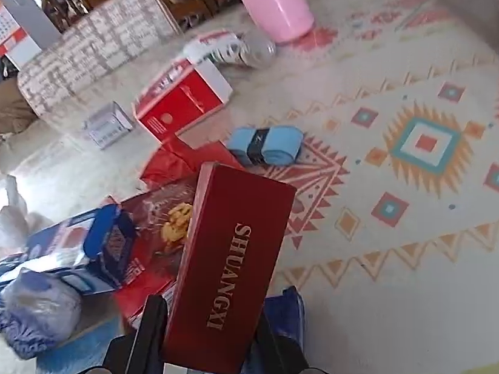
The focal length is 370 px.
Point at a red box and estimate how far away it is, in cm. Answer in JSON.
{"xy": [241, 210], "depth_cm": 9.4}
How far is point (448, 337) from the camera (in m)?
0.132
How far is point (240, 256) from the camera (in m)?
0.094
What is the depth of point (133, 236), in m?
0.243
